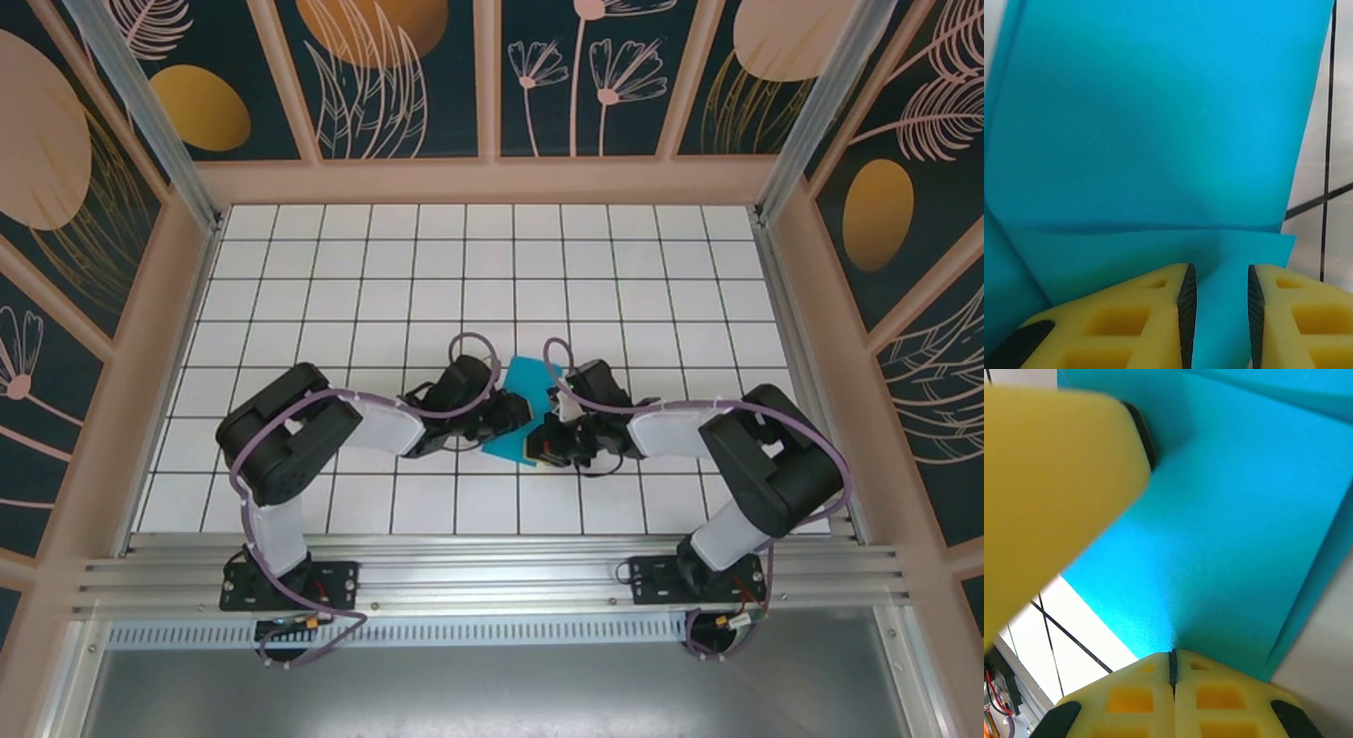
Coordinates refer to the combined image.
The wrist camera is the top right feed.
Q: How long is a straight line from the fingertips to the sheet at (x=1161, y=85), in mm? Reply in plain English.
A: 50 millimetres from the fingertips.
